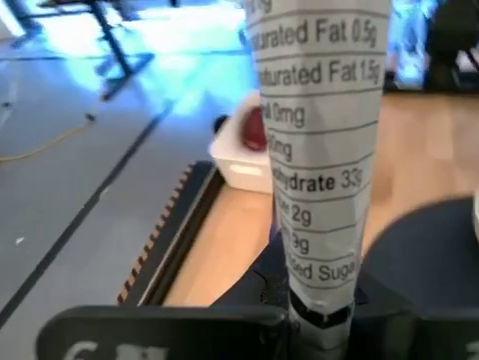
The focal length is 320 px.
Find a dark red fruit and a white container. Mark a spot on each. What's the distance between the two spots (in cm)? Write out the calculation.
Dark red fruit: pixel (253, 136), depth ≈ 60.5 cm
White container: pixel (242, 164), depth ≈ 52.0 cm
Difference in the image plane ≈ 5.9 cm
Depth difference = 60.5 - 52.0 = 8.5 cm
Straight-line distance = √(difference in the image plane² + depth difference²) = √(5.9² + 8.5²) = 10.3 cm
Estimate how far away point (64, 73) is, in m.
3.261
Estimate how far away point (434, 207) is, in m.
0.482
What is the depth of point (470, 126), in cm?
58.4
